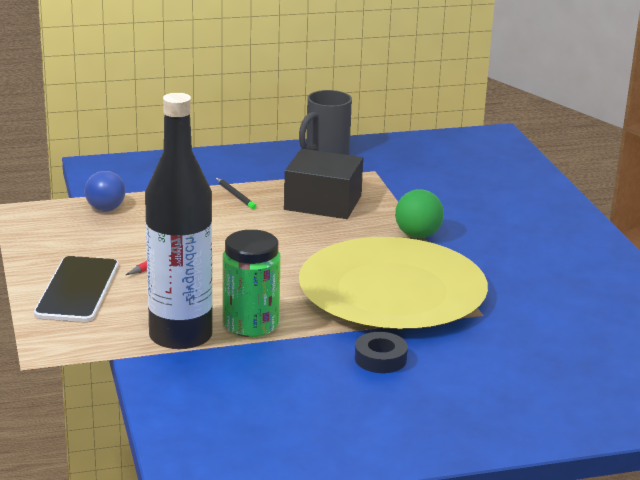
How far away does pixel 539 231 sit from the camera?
1.94 metres

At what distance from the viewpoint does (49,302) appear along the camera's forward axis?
66.97 inches

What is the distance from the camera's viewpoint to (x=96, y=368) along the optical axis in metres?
2.47

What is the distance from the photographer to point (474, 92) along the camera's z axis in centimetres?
241.6

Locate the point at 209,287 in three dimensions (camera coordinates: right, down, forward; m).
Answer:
(-0.129, 0.055, 1.620)

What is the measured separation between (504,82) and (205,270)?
3.58 meters

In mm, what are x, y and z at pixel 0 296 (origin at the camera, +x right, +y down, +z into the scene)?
(-817, 144, 3546)

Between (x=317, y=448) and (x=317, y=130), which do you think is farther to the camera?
(x=317, y=130)

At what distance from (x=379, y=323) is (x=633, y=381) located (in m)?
0.30

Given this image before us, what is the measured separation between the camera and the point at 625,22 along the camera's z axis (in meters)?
4.55

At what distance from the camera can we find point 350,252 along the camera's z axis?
1.84 metres

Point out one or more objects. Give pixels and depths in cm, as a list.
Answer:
- pen [237, 194]: 199.4 cm

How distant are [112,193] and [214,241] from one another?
16.3 centimetres

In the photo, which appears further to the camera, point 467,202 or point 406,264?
point 467,202

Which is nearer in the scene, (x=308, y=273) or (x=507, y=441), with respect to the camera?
(x=507, y=441)

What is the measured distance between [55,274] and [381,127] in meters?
0.81

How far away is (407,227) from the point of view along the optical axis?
1876 millimetres

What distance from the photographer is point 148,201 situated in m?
1.56
